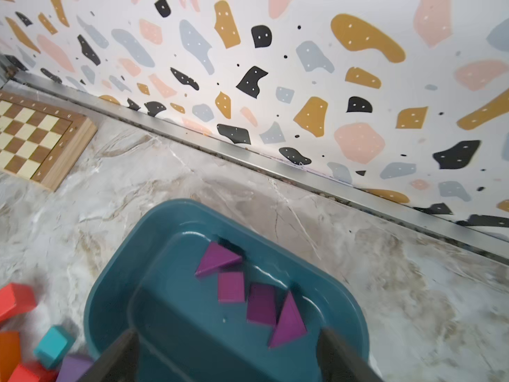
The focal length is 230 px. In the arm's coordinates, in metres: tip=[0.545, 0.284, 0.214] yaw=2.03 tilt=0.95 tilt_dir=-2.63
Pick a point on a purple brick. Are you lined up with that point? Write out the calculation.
Purple brick: pixel (77, 363)
Where the gripper would land if lowered vertically: (243, 340)
Offset right in the image ≈ -0.178 m
Offset up in the image ≈ -0.022 m
Image right, in the arm's axes = (cos(yaw), sin(yaw)) = (cos(2.03), sin(2.03)) = (-0.443, 0.896)
Image up, in the arm's axes = (-sin(yaw), cos(yaw)) = (-0.896, -0.443)
Move = offset right × image right + offset up × image up = -0.178 × (-0.443, 0.896) + (-0.022) × (-0.896, -0.443) = (0.099, -0.150) m
Goal = tip + move = (0.545, 0.284) + (0.099, -0.150) = (0.644, 0.134) m
Distance to move = √(0.099² + (-0.150)²) = 0.180 m
Lined up (within 0.02 m)? 0.180 ≥ 0.02, so no
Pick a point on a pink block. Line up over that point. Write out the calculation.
Pink block: pixel (230, 281)
Where the gripper would land if lowered vertically: (243, 340)
Offset right in the image ≈ -0.012 m
Offset up in the image ≈ 0.053 m
Image right, in the arm's axes = (cos(yaw), sin(yaw)) = (cos(2.03), sin(2.03)) = (-0.443, 0.896)
Image up, in the arm's axes = (-sin(yaw), cos(yaw)) = (-0.896, -0.443)
Move = offset right × image right + offset up × image up = -0.012 × (-0.443, 0.896) + 0.053 × (-0.896, -0.443) = (-0.042, -0.034) m
Goal = tip + move = (0.545, 0.284) + (-0.042, -0.034) = (0.503, 0.250) m
Distance to move = √((-0.042)² + (-0.034)²) = 0.054 m
Lined up to begin with (within 0.02 m)? 0.054 ≥ 0.02, so no
